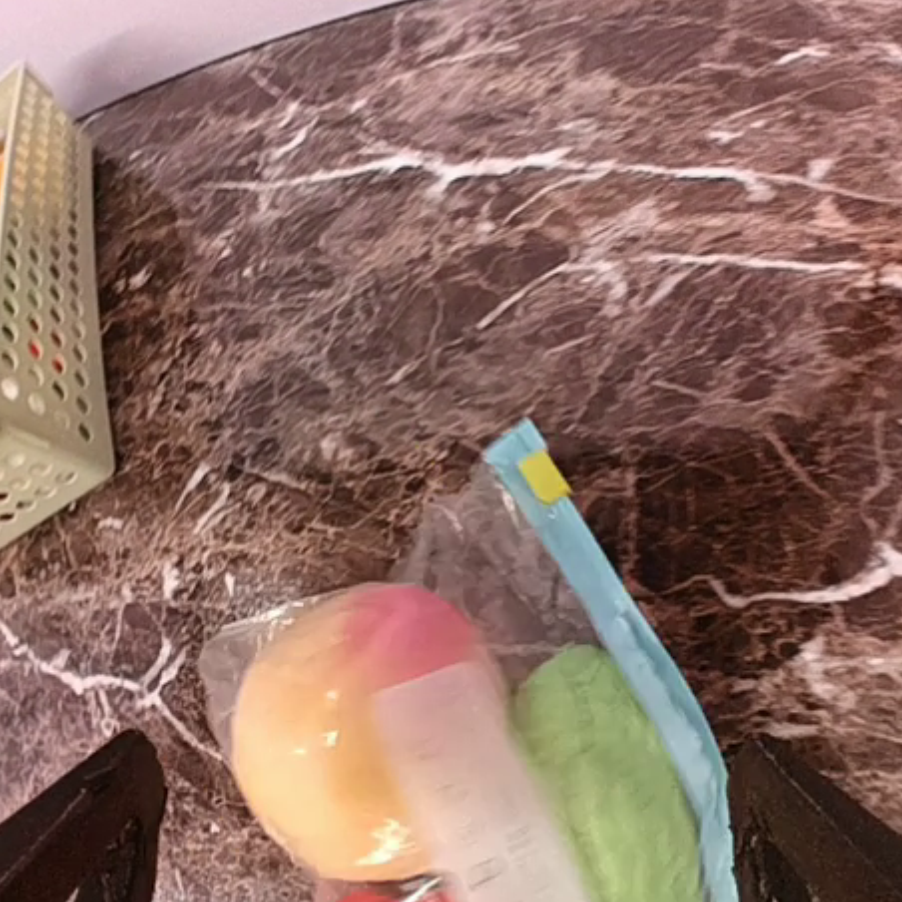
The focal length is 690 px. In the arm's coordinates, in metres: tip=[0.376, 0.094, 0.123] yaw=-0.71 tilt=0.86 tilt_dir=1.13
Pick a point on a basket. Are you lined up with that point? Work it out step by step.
Basket: pixel (34, 453)
Where the gripper would land if lowered vertically: (561, 732)
Error right in the picture ≈ -0.193 m
Error up in the picture ≈ 0.098 m
Picture right, in the arm's axes = (cos(yaw), sin(yaw)) = (cos(-0.71), sin(-0.71)) = (0.758, -0.652)
Picture up, in the arm's axes = (-sin(yaw), cos(yaw)) = (0.652, 0.758)
Move = error right × picture right + error up × picture up = -0.193 × (0.758, -0.652) + 0.098 × (0.652, 0.758) = (-0.082, 0.200) m
Target = tip + move = (0.376, 0.094) + (-0.082, 0.200) = (0.294, 0.294) m
Distance to move = √((-0.082)² + 0.200²) = 0.216 m
Lined up (within 0.02 m)? 0.216 ≥ 0.02, so no
